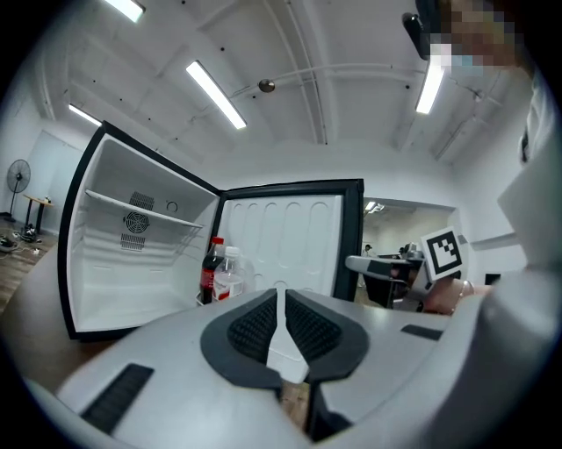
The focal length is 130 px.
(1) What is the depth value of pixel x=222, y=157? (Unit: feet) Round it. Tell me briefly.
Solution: 12 feet from the camera.
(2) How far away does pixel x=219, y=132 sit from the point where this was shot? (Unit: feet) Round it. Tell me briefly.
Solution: 10 feet from the camera.
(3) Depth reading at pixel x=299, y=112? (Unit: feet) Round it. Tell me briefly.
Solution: That's 7 feet.
